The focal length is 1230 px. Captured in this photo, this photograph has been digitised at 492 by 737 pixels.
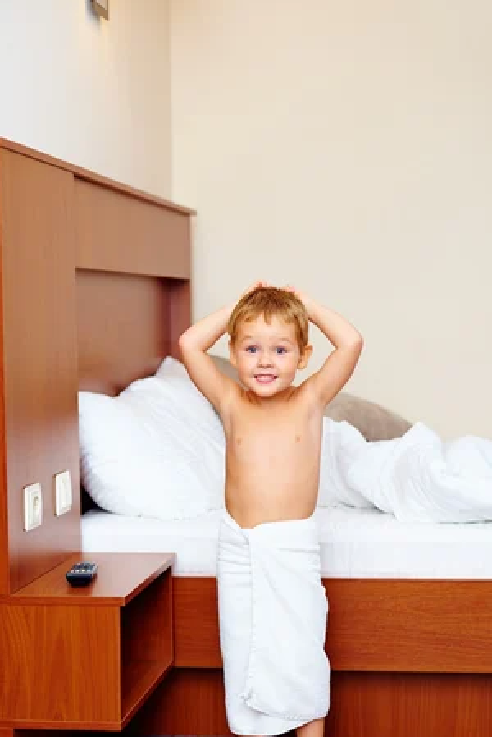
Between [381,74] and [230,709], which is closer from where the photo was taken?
[230,709]

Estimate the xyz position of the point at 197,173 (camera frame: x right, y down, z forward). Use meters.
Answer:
(-0.17, -0.70, 4.41)

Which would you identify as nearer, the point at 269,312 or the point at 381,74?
the point at 269,312

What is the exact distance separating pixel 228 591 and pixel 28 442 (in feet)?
1.64

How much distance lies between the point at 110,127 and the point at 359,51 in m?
1.14

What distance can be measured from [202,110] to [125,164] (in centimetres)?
71

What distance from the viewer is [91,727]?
7.40 ft

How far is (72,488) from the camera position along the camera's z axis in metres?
2.67

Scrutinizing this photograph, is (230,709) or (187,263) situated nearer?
(230,709)

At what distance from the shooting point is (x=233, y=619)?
245 cm

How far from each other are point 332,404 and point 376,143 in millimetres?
1056

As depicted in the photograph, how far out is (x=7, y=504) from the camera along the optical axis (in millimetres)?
2261

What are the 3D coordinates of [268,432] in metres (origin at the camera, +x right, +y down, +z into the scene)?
(0.05, 0.13, 2.50)

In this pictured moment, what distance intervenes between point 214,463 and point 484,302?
1585 mm

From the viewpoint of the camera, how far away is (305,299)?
256 centimetres

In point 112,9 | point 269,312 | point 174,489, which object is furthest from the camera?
point 112,9

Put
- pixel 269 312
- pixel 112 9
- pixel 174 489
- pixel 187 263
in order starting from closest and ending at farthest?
pixel 269 312 < pixel 174 489 < pixel 112 9 < pixel 187 263

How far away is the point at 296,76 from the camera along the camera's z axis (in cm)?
434

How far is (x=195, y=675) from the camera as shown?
8.99 ft

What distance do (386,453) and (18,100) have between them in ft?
3.88

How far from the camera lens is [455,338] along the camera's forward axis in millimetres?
4313

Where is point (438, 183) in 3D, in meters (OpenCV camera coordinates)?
(0.68, -0.65, 4.30)

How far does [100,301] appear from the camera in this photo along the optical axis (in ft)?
10.6
